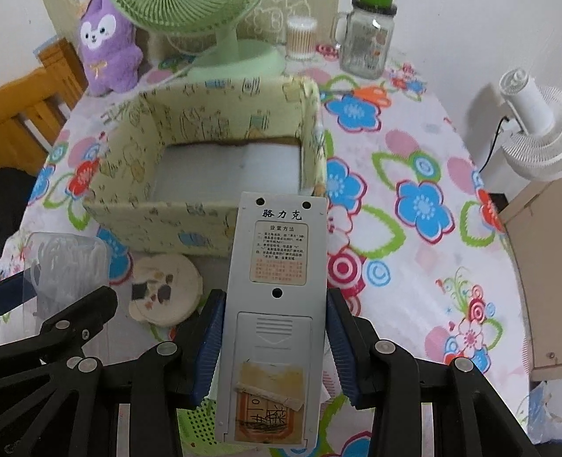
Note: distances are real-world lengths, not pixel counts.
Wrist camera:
The spot at x=371, y=304 from the spot at x=146, y=277, distance? A rough figure will do. Approx. 226 millimeters.
How far is the spot at x=388, y=6 to the spot at x=156, y=71? A rough figure will do. Approx. 448 millimeters.
Give me the direct distance from the spot at x=459, y=308 to the spot at x=239, y=2. A rough figure will do. Approx. 431 millimeters.
How far back from the lens is the spot at x=459, y=308? A rough figure will do. Approx. 238 millimeters.
How much distance separates the camera from the spot at x=371, y=304? A rough figure will do. Approx. 245 millimeters.
